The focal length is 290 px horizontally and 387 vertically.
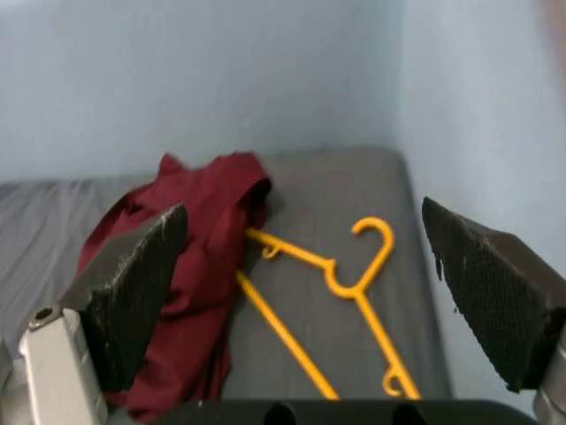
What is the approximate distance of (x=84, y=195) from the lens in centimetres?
72.7

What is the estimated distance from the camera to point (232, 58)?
59.8 centimetres

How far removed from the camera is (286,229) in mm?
513

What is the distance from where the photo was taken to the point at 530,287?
0.072 m

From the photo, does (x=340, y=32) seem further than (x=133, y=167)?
No

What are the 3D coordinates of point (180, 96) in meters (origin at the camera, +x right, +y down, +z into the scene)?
(-0.227, -0.202, 0.655)

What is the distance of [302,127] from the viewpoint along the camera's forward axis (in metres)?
0.644

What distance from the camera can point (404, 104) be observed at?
20.67 inches

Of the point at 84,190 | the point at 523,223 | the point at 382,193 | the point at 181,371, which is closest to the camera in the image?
the point at 523,223

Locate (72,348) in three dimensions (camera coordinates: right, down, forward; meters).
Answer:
(-0.047, 0.022, 0.064)

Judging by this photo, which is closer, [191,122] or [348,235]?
[348,235]

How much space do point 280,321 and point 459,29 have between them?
0.342 meters

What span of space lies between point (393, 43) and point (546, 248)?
40.5cm

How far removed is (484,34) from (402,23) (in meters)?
0.221

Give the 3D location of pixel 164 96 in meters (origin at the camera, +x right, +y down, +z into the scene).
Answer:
(-0.269, -0.206, 0.662)

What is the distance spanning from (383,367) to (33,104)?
91.8 cm

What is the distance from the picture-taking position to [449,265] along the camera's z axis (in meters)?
0.106

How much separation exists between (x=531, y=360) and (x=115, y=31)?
0.751m

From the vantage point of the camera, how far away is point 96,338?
0.235ft

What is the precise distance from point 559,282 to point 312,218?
1.464 ft

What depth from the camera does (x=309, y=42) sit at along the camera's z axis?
559mm

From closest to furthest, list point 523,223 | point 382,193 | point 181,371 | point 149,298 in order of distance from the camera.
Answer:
point 149,298 < point 523,223 < point 181,371 < point 382,193

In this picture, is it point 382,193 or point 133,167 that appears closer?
point 382,193
